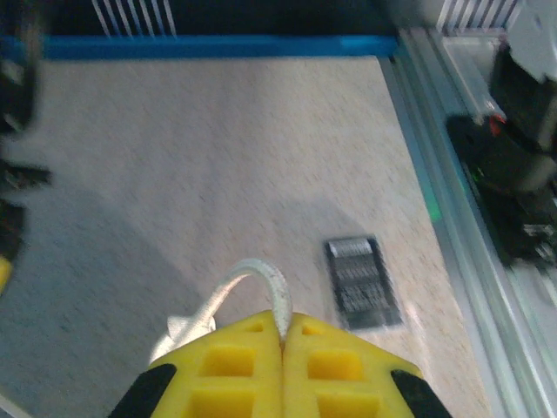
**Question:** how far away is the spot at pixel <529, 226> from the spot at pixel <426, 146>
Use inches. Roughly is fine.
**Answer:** I'd say 5 in.

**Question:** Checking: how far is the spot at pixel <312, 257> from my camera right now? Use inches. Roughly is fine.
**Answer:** 12 in, roughly.

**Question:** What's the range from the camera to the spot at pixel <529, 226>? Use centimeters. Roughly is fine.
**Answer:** Approximately 31 cm.

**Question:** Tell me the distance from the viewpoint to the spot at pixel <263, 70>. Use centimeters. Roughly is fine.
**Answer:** 48 cm from the camera.

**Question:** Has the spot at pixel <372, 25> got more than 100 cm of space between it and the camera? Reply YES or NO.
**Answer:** NO

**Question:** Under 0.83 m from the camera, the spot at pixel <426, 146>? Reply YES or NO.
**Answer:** YES

